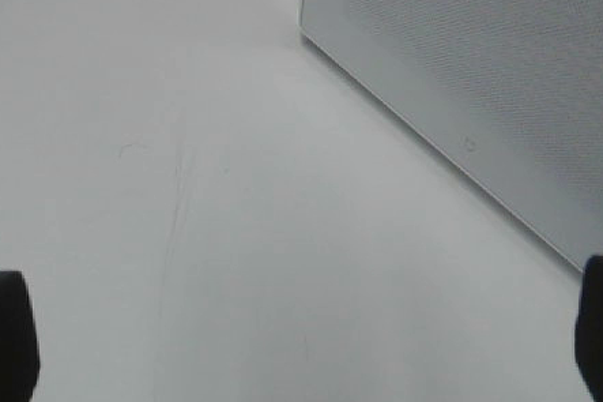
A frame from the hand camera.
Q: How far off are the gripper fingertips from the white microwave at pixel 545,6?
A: around 288 millimeters
